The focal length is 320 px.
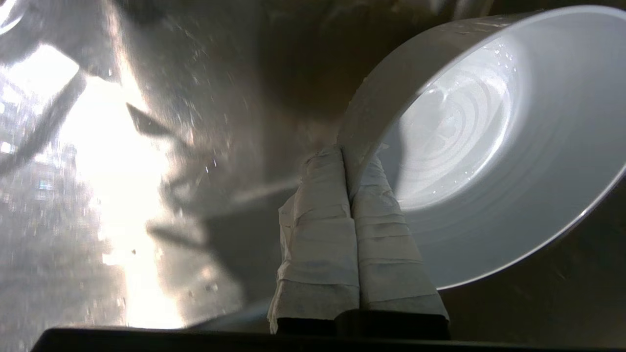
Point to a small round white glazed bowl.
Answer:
(489,147)

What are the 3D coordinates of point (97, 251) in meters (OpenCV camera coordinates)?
(-0.120, 0.040, 0.172)

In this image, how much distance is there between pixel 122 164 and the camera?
156 millimetres

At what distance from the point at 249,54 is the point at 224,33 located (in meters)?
0.015

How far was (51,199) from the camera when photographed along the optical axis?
15.0 centimetres

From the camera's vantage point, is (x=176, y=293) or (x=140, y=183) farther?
(x=176, y=293)

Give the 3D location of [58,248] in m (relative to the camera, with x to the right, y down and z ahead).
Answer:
(-0.133, 0.037, 0.161)

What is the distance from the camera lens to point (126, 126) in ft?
0.480

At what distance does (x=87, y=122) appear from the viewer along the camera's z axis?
0.141 meters

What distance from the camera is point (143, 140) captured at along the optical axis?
15.3 cm

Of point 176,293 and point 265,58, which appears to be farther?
point 176,293

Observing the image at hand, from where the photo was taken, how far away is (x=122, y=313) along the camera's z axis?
20.7 cm

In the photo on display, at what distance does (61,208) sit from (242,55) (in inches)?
4.59

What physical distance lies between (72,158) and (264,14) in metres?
0.113

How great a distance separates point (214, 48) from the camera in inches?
5.68

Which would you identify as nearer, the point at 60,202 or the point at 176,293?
the point at 60,202

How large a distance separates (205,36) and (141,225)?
11.0 cm

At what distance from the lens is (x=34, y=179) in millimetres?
144
